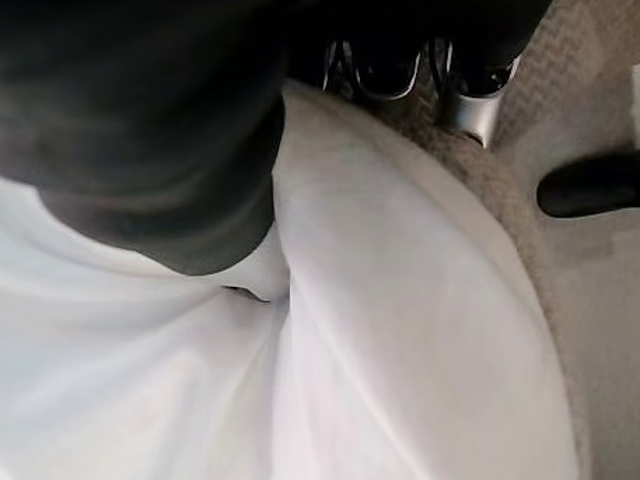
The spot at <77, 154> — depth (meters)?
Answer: 0.068
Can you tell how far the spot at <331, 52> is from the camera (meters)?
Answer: 0.111
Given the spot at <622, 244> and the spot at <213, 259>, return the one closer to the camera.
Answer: spot at <213, 259>
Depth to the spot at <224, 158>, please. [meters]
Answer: 0.078
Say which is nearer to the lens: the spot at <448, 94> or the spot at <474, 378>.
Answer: spot at <474, 378>
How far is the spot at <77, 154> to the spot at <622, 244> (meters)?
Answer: 0.748
